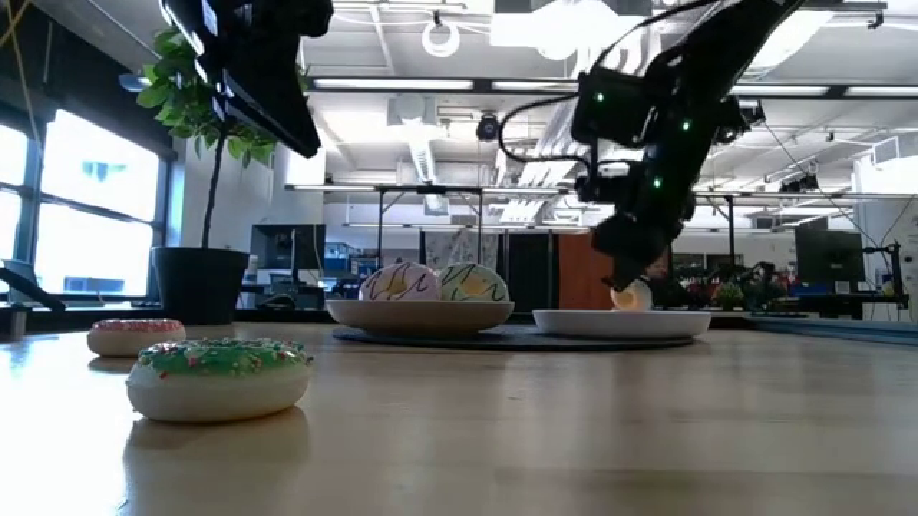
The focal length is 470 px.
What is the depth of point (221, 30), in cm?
28.0
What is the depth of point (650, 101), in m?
0.44
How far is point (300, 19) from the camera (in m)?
0.38
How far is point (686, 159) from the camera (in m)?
0.44
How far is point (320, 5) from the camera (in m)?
0.36
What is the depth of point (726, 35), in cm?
41.3
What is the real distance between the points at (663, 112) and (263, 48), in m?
0.35
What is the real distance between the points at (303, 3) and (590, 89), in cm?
26.9
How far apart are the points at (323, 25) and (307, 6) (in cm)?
3.3
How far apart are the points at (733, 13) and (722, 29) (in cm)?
2.7
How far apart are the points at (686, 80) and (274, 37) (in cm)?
36.6
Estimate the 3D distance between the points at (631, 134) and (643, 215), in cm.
8.3
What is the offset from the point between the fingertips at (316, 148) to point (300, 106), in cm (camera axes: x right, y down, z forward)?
-0.5, -2.6, -2.2
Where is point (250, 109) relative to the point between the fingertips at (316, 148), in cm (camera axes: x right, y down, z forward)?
-5.0, -2.9, -0.4
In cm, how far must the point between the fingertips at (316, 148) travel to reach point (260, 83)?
6.0
